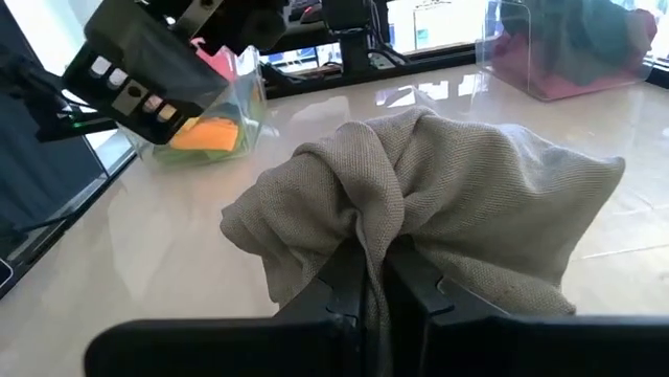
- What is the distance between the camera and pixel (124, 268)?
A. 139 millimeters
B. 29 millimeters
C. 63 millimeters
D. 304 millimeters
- D
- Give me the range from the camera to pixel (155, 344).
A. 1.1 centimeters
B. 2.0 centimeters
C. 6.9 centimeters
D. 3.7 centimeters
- D
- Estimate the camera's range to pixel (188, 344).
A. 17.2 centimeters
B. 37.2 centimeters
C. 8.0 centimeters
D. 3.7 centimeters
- D
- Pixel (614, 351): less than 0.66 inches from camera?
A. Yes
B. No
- B
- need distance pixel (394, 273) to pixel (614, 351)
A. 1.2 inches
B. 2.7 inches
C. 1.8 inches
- C
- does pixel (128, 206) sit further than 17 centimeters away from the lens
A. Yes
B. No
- A
